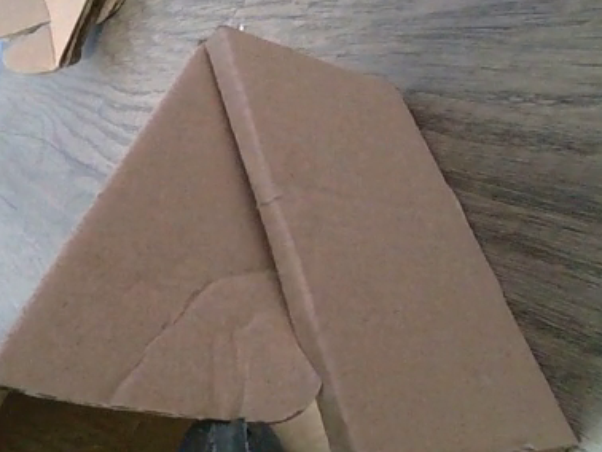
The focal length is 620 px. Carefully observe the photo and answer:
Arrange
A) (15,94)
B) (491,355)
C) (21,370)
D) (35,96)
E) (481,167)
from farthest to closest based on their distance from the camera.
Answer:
1. (15,94)
2. (35,96)
3. (481,167)
4. (491,355)
5. (21,370)

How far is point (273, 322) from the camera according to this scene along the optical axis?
10.8cm

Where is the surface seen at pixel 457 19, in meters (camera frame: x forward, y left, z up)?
(0.168, -0.040, 0.054)

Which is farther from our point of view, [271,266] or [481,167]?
[481,167]

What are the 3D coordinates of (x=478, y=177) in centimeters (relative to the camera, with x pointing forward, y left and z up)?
(15.8, -4.3, 1.2)

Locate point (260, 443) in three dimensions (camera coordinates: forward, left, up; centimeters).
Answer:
(8.2, 0.5, -2.9)

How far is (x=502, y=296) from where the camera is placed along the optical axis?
14.7 centimetres

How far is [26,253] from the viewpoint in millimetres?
469

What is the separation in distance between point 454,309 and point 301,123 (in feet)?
0.168

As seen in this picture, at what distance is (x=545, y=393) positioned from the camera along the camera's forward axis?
13.4cm

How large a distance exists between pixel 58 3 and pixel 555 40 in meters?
0.347

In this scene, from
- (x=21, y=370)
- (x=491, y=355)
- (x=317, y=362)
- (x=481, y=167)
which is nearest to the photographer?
(x=21, y=370)

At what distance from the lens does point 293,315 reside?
11.0cm

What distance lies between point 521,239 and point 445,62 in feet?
0.173

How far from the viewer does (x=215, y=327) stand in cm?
10.2

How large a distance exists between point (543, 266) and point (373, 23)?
0.302 ft

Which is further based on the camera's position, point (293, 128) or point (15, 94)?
point (15, 94)

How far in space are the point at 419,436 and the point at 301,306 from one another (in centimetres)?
2.9

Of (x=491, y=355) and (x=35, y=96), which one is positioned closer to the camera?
(x=491, y=355)

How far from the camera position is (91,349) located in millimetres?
91

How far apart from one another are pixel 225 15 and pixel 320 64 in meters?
0.123

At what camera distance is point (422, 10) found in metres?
0.178

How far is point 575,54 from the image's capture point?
142mm
